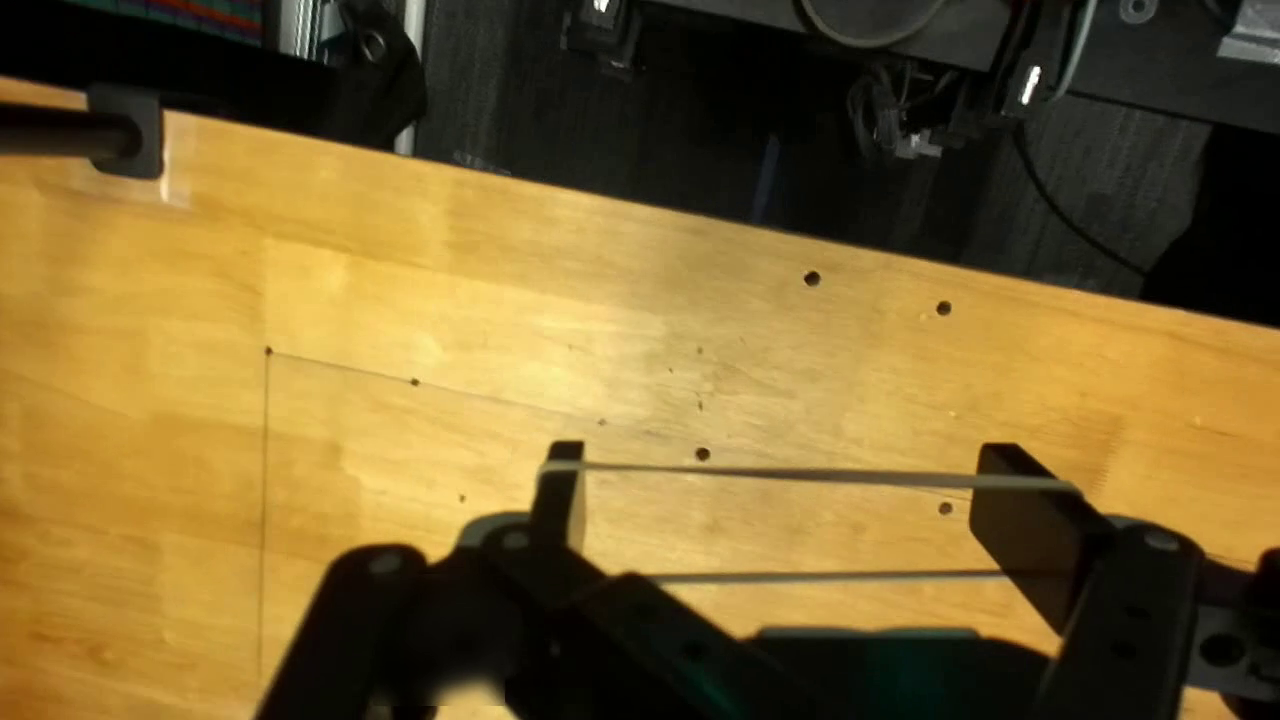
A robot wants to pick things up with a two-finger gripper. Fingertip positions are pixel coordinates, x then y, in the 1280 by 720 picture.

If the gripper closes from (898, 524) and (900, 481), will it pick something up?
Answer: No

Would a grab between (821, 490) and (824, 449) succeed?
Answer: Yes

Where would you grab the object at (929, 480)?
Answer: [[874, 495], [876, 451]]

